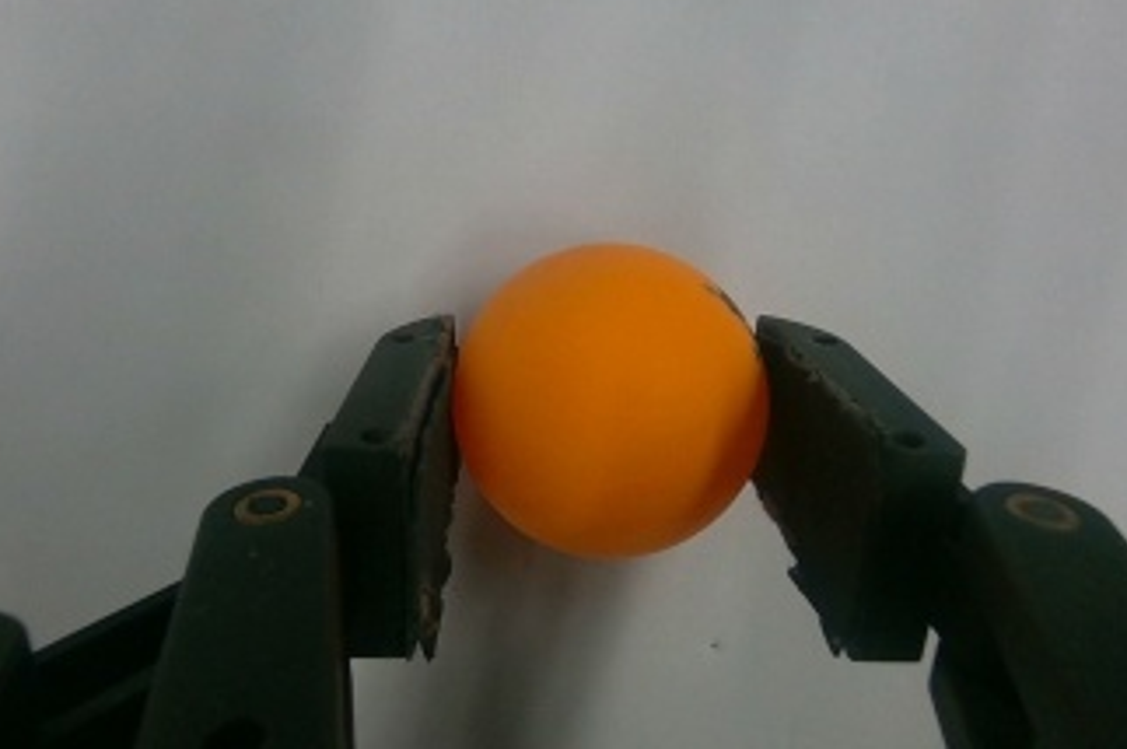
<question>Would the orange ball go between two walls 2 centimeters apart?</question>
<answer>Nope.</answer>
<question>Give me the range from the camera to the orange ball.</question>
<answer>Roughly 7.7 centimeters.</answer>
